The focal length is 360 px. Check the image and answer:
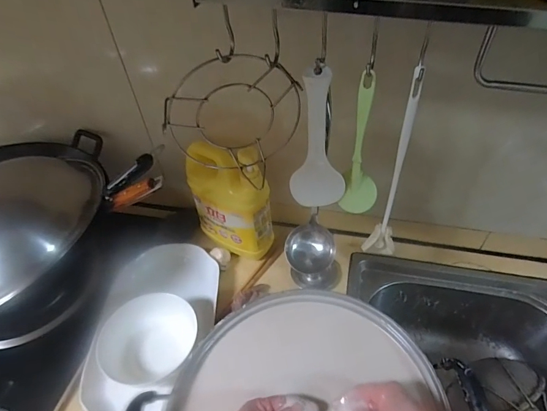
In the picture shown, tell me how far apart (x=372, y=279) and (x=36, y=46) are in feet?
2.369

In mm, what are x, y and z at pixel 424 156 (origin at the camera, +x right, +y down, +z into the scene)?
(246, -79, 572)

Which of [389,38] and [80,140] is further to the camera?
[80,140]

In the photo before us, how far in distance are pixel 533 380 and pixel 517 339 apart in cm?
12.6

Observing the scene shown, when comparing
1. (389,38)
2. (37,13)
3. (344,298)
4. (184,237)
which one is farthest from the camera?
(184,237)

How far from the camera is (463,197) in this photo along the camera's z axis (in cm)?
61.5

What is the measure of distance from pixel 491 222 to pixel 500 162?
0.429ft

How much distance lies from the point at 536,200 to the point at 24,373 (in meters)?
0.917

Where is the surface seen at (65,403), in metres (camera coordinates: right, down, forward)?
(-0.304, 0.292, 0.565)

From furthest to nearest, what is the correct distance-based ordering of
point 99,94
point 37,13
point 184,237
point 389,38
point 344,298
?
1. point 184,237
2. point 99,94
3. point 37,13
4. point 344,298
5. point 389,38

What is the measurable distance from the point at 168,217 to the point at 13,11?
41.5 cm

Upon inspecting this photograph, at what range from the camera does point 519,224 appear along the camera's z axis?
62.8cm

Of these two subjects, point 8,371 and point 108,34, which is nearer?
point 108,34

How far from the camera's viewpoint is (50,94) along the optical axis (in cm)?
72.4

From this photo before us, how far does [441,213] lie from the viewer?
643 millimetres

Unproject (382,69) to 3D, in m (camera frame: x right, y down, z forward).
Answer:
(0.148, -0.184, 0.483)

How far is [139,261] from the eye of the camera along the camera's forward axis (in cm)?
69.2

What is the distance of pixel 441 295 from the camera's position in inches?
27.31

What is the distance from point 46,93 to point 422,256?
779mm

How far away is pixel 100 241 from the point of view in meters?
0.747

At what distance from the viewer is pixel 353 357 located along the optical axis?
1.708ft

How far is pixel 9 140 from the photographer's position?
833 mm

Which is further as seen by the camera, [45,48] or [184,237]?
[184,237]
